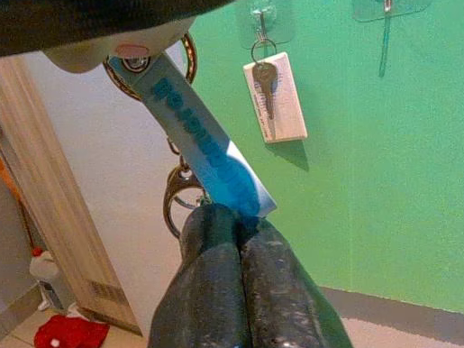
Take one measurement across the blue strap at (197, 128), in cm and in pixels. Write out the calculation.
Real size ~ 1.3 cm
Edges: (177, 145), (213, 117)
Size in pixels = sqrt((213 - 177)**2 + (145 - 117)**2) = 46 px
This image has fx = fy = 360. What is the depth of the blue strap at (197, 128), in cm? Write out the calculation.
Depth = focal length * real size / size in pixels = 360 * 1.3 / 46 = 10.2 cm
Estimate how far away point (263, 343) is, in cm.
5.7
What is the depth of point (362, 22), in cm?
28.4
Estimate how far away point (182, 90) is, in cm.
10.5
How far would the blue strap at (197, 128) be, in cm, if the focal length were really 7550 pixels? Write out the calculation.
Depth = focal length * real size / size in pixels = 7550 * 1.3 / 46 = 213.4 cm
